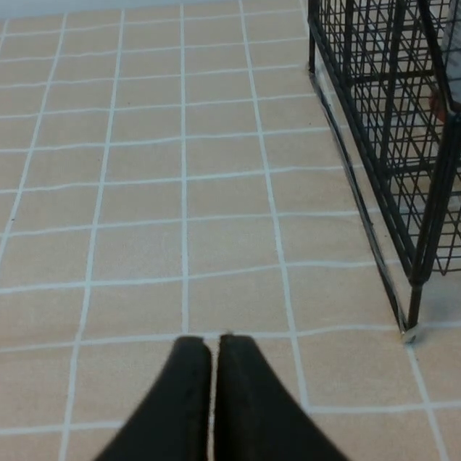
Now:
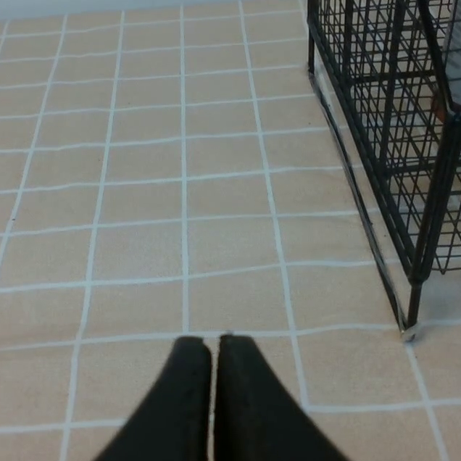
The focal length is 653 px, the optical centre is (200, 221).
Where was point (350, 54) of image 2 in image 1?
[350, 53]
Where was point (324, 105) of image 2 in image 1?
[325, 105]
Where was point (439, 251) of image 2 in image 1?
[440, 251]
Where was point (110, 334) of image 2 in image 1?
[109, 335]
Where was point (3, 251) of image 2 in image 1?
[3, 251]
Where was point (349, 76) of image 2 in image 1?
[349, 76]
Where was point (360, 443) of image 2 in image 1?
[360, 446]
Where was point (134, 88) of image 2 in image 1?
[134, 87]
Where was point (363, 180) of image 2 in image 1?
[363, 180]
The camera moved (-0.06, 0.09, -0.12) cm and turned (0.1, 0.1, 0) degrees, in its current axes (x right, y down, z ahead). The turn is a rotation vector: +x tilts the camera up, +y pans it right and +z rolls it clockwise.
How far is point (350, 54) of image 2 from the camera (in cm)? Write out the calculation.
Match in image 1: (350, 53)
Lens distortion: small
Without the rotation = (350, 53) rotated by (-0.1, -0.1, 0) degrees = (349, 54)
Disparity in x = 349 - 350 = -1 px, too small to triangulate
Depth by eye ≈ 34.0 cm
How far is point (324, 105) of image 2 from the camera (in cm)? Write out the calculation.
Match in image 1: (325, 105)
Lens distortion: small
Without the rotation = (325, 105) rotated by (-0.1, -0.1, 0) degrees = (324, 106)
Disparity in y = 106 - 105 = 1 px, too small to triangulate
Depth by eye ≈ 42.2 cm
